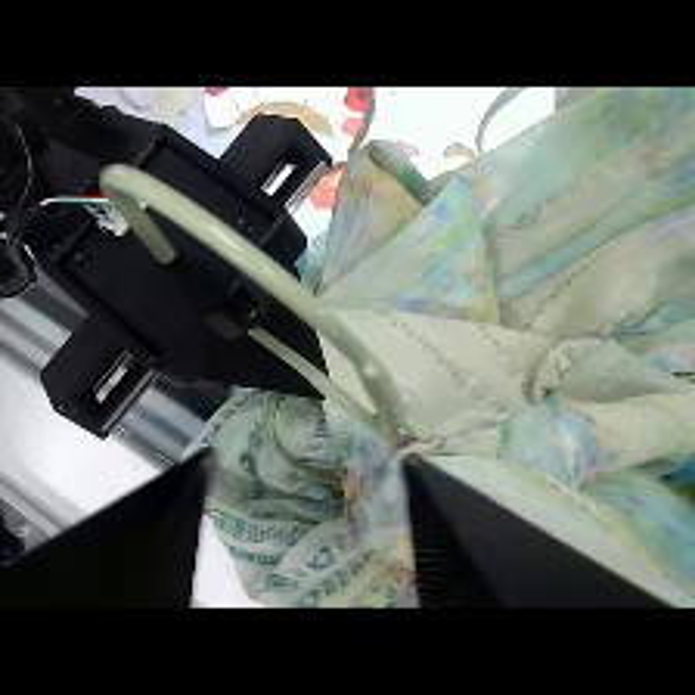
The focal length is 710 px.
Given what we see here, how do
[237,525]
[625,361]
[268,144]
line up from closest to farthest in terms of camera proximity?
[268,144], [625,361], [237,525]

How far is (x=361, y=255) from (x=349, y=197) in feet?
0.103

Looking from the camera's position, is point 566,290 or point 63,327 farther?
point 63,327

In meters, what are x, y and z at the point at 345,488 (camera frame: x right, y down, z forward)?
(0.024, 0.059, 0.396)

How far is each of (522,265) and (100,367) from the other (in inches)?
8.70

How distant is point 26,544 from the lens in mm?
490

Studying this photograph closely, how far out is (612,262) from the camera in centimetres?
33.8

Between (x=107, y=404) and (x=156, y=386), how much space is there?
0.222m

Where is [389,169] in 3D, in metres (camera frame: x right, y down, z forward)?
(0.045, -0.109, 0.363)

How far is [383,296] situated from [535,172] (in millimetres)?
99

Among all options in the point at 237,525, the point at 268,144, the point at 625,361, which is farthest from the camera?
the point at 237,525

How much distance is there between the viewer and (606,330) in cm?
34.3

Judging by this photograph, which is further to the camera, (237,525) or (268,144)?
(237,525)

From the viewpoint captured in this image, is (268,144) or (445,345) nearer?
(268,144)

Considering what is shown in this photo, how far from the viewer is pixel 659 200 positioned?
1.086 ft

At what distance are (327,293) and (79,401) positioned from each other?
0.151 metres

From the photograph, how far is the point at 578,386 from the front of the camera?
34.0 centimetres

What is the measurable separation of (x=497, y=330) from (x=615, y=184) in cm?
8.8

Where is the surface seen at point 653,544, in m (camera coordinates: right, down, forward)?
(0.164, 0.075, 0.334)

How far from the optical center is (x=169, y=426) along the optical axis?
0.483 meters

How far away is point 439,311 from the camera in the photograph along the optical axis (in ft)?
1.186

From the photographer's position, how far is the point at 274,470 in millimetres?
416

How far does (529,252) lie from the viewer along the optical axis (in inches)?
14.37
